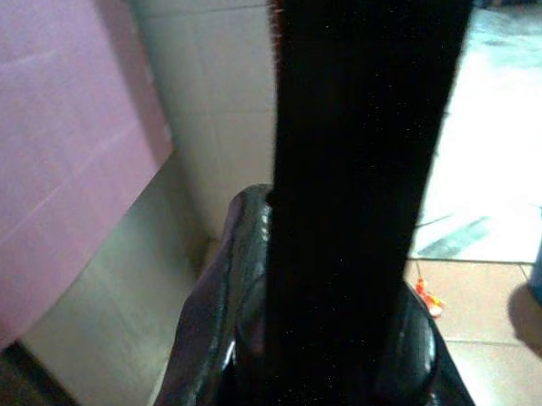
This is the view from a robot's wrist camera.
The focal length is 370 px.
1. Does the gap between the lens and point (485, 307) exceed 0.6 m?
yes
